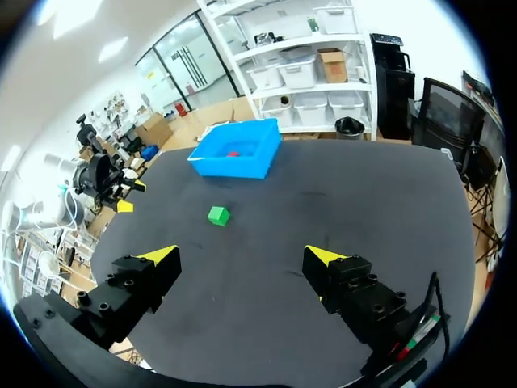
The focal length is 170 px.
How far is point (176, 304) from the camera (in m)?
0.264
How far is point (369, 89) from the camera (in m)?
0.877
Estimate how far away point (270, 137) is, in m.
0.400
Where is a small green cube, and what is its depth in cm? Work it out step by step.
Pixel: (216, 215)
Edge pixels: (209, 210), (228, 220)
Size in the image = √((228 - 209)² + (220 - 210)²) = 21 px
Real size ≈ 4.4 cm
Depth = focal length × real size / size in the image = 170 × 4.4 / 21 = 35.6 cm
